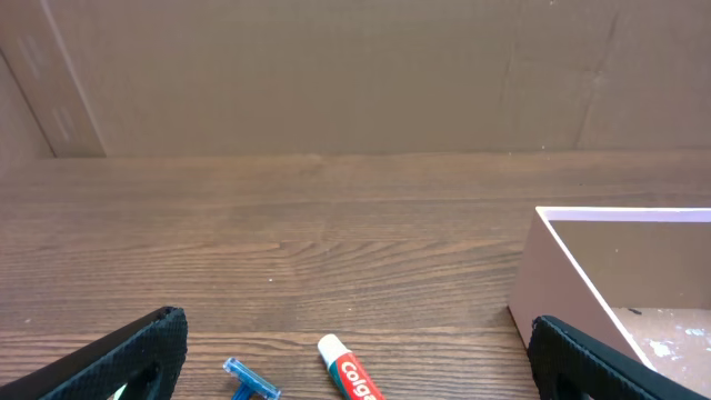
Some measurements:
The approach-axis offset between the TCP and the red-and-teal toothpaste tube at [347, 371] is 3.8 in.
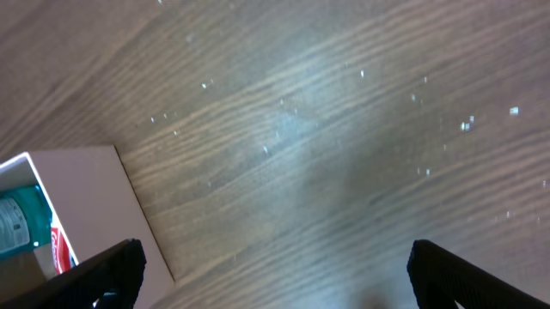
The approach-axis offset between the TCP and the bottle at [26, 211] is 7.7 in.
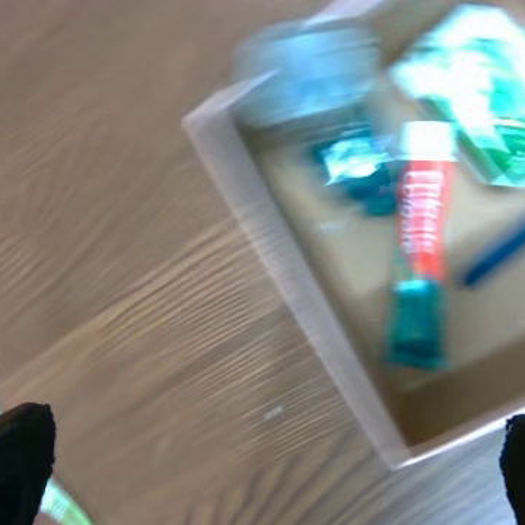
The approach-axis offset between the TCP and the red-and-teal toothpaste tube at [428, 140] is 8.7 in.
